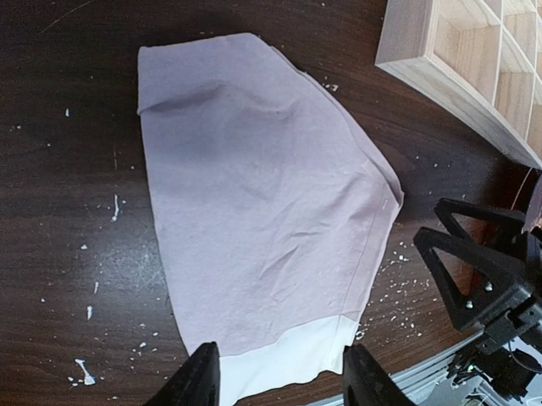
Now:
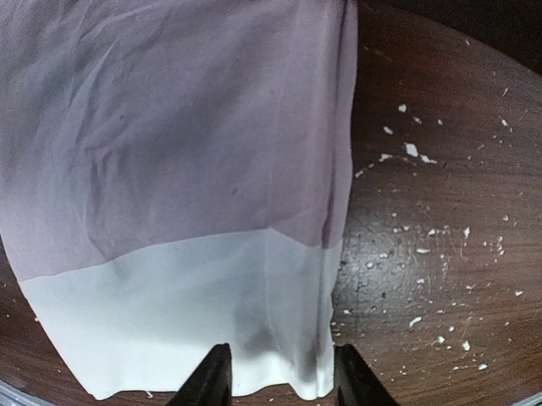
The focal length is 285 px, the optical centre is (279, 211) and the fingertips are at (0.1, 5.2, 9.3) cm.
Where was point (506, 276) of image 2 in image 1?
[429, 294]
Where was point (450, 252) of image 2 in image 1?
[408, 289]
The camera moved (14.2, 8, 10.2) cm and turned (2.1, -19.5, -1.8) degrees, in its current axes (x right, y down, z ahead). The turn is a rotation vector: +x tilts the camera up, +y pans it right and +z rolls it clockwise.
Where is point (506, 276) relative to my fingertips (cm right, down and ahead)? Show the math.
Match in image 1: (429, 294)
Lens distortion: large, but it mostly cancels out here
Without the rotation = (429, 294) rotated by (-2.1, 19.5, 1.8) degrees = (587, 341)
Shift in x = 587 − 506 = 81 px
Pixels from centre = 587 − 279 = 308 px
Depth = (focal length × move right − pixels from centre × move ahead) ÷ shift = (285 × 14.2 − 308 × 10.2) ÷ 81 = (4047 − 3141.6) ÷ 81 = 905.4 ÷ 81 = 11.2 cm
Right of the camera ≈ 11.7 cm
Down from the camera ≈ 3.3 cm
Offset = (right, down, depth) − fingertips = (11.7, 3.3, 11.2) − (0.1, 5.2, 9.3) = (11.6, -1.9, 1.9) cm
Would the fingertips close on that exact spot? no
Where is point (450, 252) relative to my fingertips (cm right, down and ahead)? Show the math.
Match in image 1: (408, 289)
Lens distortion: too large to triangulate
Estimated depth ≈ 10.5 cm
Right of the camera ≈ 7.3 cm
Down from the camera ≈ 1.7 cm
Offset = (right, down, depth) − fingertips = (7.3, 1.7, 10.5) − (0.1, 5.2, 9.3) = (7.2, -3.5, 1.2) cm
Would the fingertips close on that exact spot? no
